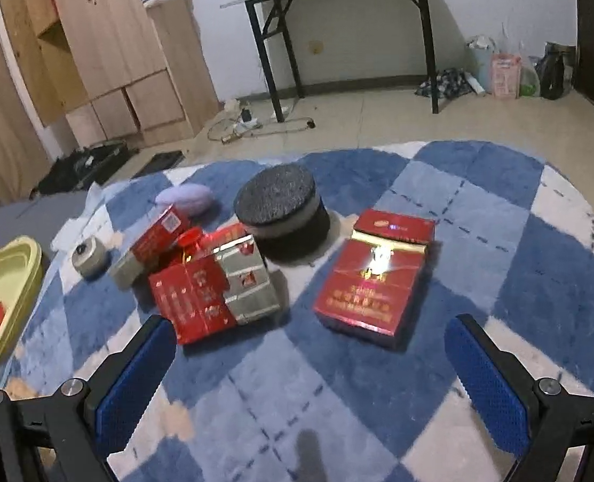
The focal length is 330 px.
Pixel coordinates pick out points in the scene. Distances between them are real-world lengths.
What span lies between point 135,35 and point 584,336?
2190mm

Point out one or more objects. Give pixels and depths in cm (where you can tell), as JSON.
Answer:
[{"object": "wooden wardrobe", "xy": [119, 40], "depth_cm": 156.6}, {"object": "tray", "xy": [7, 280]}, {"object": "flat red box", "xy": [375, 274]}, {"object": "black-legged table", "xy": [428, 45], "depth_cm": 140.5}]

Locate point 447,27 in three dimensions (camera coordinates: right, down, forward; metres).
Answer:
(0.934, -1.307, 1.650)

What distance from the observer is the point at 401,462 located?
0.566ft

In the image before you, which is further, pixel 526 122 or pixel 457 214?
pixel 526 122

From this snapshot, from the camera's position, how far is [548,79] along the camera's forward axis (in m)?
1.519

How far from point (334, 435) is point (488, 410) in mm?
151

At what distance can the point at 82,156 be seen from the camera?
1.852 metres

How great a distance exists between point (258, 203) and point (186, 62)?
201.7 cm

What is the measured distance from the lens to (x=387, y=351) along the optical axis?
232 millimetres

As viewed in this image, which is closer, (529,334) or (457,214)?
(529,334)

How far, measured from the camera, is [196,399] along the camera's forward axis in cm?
24.8

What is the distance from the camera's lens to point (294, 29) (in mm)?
1850

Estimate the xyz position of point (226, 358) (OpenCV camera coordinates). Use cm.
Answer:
(-5.9, 9.8, 26.8)

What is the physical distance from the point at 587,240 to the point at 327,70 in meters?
2.122

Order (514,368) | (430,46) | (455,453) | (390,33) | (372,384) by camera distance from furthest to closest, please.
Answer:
(390,33), (430,46), (372,384), (455,453), (514,368)

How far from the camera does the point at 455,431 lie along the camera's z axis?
17.4 centimetres

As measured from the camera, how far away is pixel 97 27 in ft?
4.931
